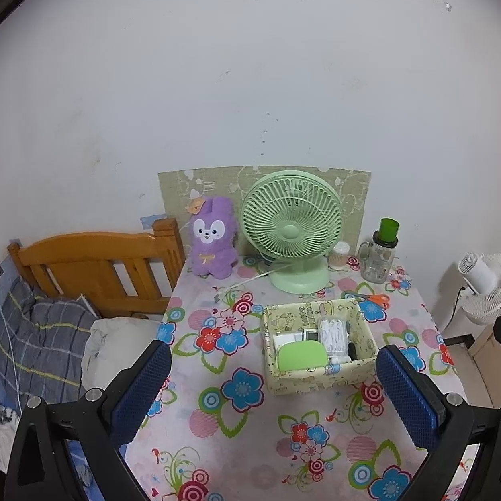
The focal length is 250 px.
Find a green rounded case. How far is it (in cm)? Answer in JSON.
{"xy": [302, 355], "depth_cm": 43.7}
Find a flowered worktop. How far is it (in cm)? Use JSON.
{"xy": [229, 433], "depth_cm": 37.1}
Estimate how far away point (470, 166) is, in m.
0.566
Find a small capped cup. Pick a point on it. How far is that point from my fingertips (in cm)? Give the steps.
Where the fingertips would meet: pixel (271, 336), depth ≈ 13.1 cm
Small capped cup: pixel (340, 255), depth ≈ 69.7 cm
Forward = object depth − fingertip depth = 69.7 − 13.1 = 56.6 cm
Right of the fingertips ≈ 19.7 cm
Down from the fingertips ≈ -8.2 cm
Total distance = √(forward² + right² + down²) = √(56.6² + 19.7² + (-8.2)²) = 60.5 cm
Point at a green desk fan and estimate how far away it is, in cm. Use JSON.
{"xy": [292, 232], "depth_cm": 48.4}
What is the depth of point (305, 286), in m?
0.653
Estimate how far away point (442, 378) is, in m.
0.426
